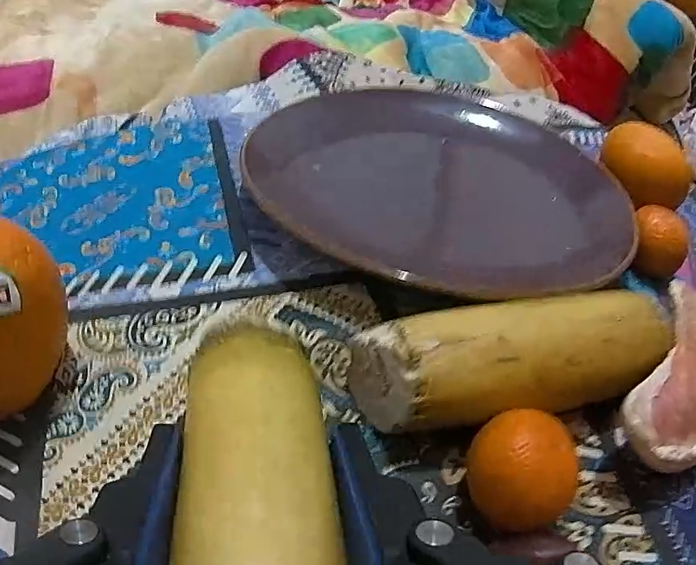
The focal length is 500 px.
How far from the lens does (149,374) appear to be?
151 millimetres

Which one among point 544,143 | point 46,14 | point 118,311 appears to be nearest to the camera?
point 118,311

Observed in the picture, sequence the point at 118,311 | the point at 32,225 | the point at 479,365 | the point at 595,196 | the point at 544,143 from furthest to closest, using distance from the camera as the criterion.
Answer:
the point at 544,143, the point at 595,196, the point at 32,225, the point at 118,311, the point at 479,365

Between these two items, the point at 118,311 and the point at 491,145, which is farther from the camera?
the point at 491,145

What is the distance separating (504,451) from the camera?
0.373 feet

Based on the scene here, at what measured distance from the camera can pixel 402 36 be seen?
56.3cm

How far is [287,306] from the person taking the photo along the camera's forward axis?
0.591 feet

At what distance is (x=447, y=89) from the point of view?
42.2cm

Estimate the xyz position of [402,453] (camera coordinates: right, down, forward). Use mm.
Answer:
(17, 49, 139)

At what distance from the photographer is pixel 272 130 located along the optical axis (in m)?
0.25

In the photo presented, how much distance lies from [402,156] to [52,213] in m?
0.18

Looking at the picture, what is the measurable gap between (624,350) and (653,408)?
22 millimetres

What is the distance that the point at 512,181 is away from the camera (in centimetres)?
25.4

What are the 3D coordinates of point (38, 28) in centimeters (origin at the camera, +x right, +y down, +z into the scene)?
(-37.9, -34.0, 49.0)

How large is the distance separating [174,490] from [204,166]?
0.19 m

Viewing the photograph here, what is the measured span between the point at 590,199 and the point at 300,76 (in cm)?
28.5

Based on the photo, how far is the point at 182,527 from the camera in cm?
8.2

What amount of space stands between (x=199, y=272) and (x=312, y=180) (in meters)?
0.07

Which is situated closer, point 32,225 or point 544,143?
point 32,225

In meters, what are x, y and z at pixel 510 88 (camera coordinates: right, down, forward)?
(0.208, -0.238, 0.564)

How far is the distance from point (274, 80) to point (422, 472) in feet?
1.27

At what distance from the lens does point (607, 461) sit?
14.0cm
